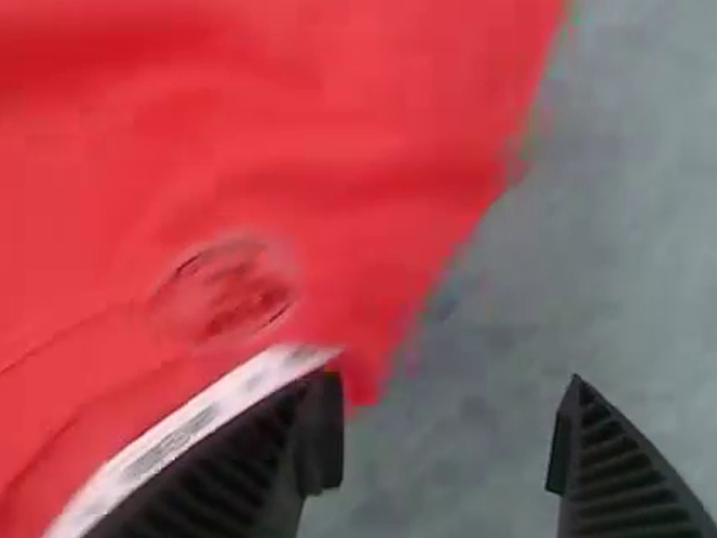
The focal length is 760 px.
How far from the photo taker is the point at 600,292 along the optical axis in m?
0.211

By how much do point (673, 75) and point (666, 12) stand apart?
18mm

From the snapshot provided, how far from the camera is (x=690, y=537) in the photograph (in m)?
0.089

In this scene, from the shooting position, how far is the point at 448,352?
19.7 cm

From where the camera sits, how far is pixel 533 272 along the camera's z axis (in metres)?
0.205

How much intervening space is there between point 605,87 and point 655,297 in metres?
0.061

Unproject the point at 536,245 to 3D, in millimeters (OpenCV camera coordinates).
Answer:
(48, -6, 204)

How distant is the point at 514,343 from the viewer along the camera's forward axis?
0.667ft

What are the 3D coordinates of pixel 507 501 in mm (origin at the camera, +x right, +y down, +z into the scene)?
(40, 62, 203)

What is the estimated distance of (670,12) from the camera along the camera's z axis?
8.55 inches

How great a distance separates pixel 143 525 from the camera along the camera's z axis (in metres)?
0.093

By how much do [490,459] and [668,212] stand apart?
8.7cm

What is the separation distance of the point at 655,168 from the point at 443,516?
11.3cm

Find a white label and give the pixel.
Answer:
[202,433]

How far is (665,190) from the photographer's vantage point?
217mm
